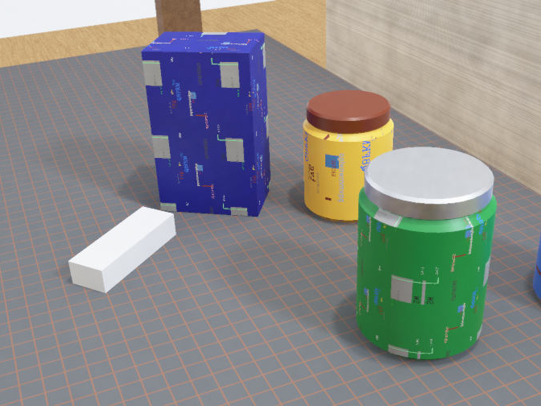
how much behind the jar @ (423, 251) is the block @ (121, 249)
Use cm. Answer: 14.9 cm
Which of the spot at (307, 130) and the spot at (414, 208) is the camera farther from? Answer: the spot at (307, 130)
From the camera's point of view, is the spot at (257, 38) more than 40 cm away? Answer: yes
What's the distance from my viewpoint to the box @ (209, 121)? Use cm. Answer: 64.1 cm
